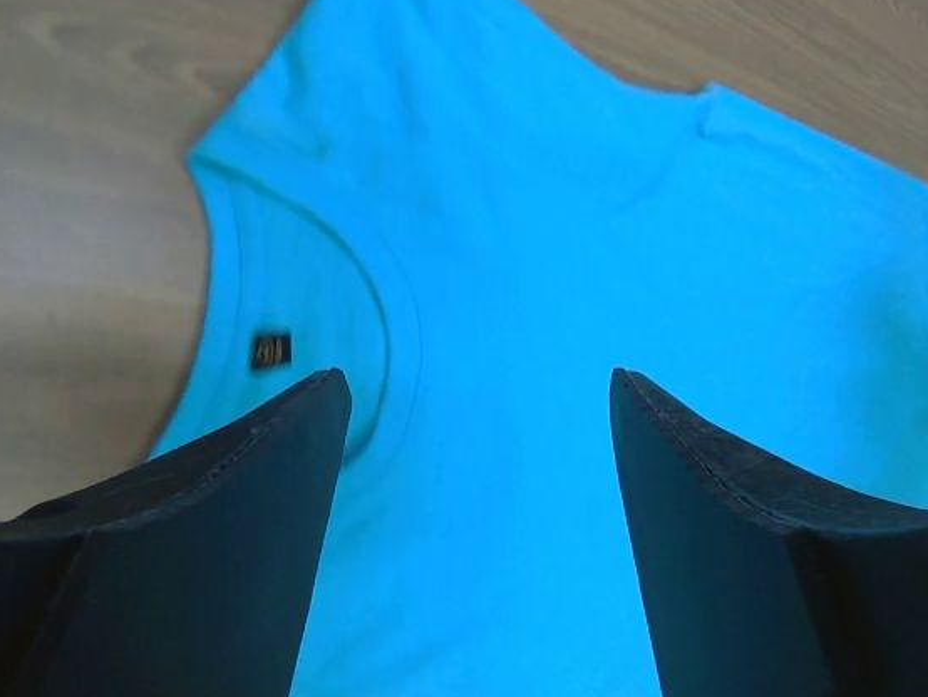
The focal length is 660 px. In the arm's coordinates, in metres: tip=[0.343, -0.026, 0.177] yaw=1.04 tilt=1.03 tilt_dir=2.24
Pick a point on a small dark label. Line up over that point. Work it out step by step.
Small dark label: at (270, 352)
Going straight down, the gripper lands at: (300, 362)
Gap right in the image ≈ -0.014 m
Gap up in the image ≈ 0.004 m
Image right, in the arm's axes = (cos(yaw), sin(yaw)) = (cos(1.04), sin(1.04)) = (0.506, 0.862)
Image up, in the arm's axes = (-sin(yaw), cos(yaw)) = (-0.862, 0.506)
Move = gap right × image right + gap up × image up = -0.014 × (0.506, 0.862) + 0.004 × (-0.862, 0.506) = (-0.011, -0.010) m
New position = tip + move = (0.343, -0.026) + (-0.011, -0.010) = (0.332, -0.036) m
Length of the move = √((-0.011)² + (-0.010)²) = 0.015 m
Lined up before moving (within 0.02 m)? 0.015 < 0.02, so yes
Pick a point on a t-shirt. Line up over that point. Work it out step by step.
T-shirt: at (474, 222)
Going straight down, the gripper lands at: (300, 362)
Gap right in the image ≈ 0.085 m
Gap up in the image ≈ 0.068 m
Image right, in the arm's axes = (cos(yaw), sin(yaw)) = (cos(1.04), sin(1.04)) = (0.506, 0.862)
Image up, in the arm's axes = (-sin(yaw), cos(yaw)) = (-0.862, 0.506)
Move = gap right × image right + gap up × image up = 0.085 × (0.506, 0.862) + 0.068 × (-0.862, 0.506) = (-0.016, 0.108) m
New position = tip + move = (0.343, -0.026) + (-0.016, 0.108) = (0.327, 0.082) m
Length of the move = √((-0.016)² + 0.108²) = 0.109 m
Lined up before moving (within 0.02 m)? 0.109 ≥ 0.02, so no
